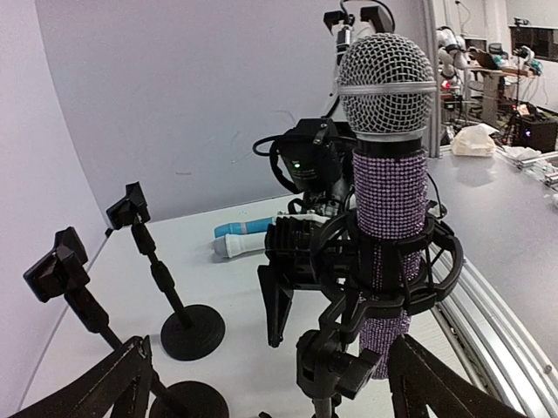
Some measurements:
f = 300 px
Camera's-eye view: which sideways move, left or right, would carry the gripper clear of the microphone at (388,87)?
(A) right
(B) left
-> (B)
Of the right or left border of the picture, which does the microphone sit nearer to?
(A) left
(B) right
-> (B)
